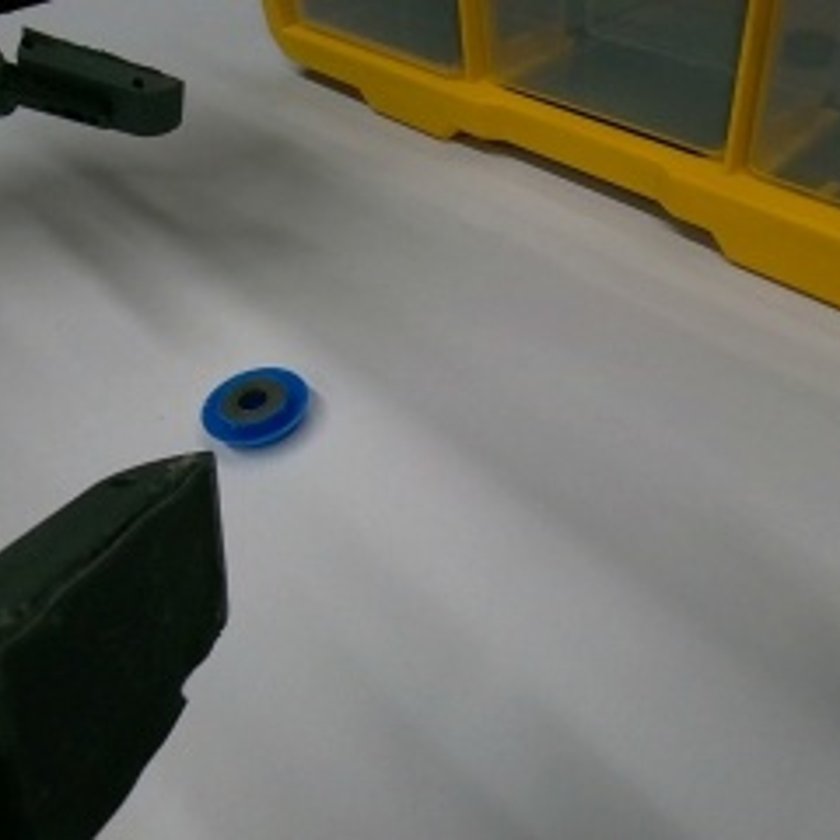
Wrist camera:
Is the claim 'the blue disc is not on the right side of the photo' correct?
yes

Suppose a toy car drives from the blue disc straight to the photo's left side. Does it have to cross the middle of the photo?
no

